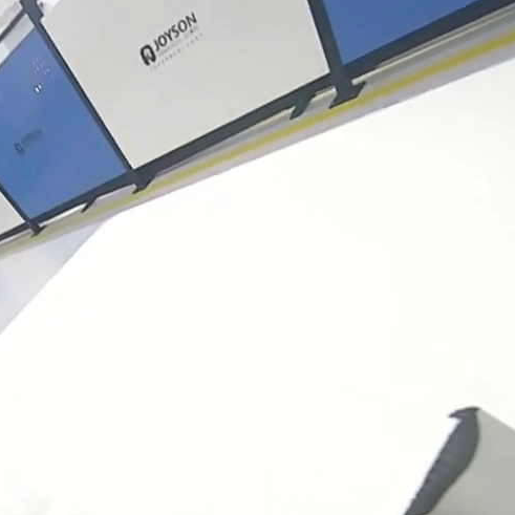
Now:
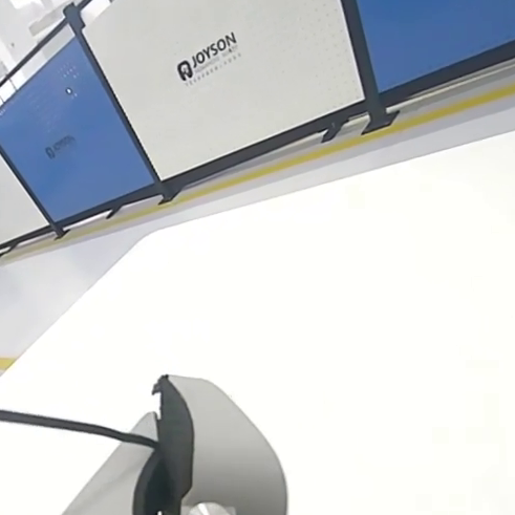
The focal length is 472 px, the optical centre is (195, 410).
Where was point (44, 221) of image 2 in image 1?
[19, 219]
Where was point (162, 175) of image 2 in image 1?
[133, 164]
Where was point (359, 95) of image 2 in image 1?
[324, 68]
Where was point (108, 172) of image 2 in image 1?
[79, 164]
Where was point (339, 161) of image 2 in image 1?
[310, 136]
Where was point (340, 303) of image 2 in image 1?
[284, 264]
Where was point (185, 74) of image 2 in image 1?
[148, 59]
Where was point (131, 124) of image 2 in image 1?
[98, 113]
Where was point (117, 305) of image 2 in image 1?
[77, 289]
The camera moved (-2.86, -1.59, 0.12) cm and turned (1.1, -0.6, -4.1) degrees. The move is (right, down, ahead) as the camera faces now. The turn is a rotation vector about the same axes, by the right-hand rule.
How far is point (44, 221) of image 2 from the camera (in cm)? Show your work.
In image 1: (19, 219)
Lens distortion: small
With the camera's turn undone = (19, 219) rotated by (-1.1, 0.6, 4.1) degrees = (40, 218)
Shift in x = 40 − 44 = -4 px, too small to triangulate
Depth ≈ 313.3 cm
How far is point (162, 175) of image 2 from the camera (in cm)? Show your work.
In image 1: (133, 164)
Lens distortion: small
With the camera's turn undone = (133, 164) rotated by (-1.1, 0.6, 4.1) degrees = (156, 172)
Shift in x = 156 − 162 = -6 px, too small to triangulate
Depth ≈ 240.3 cm
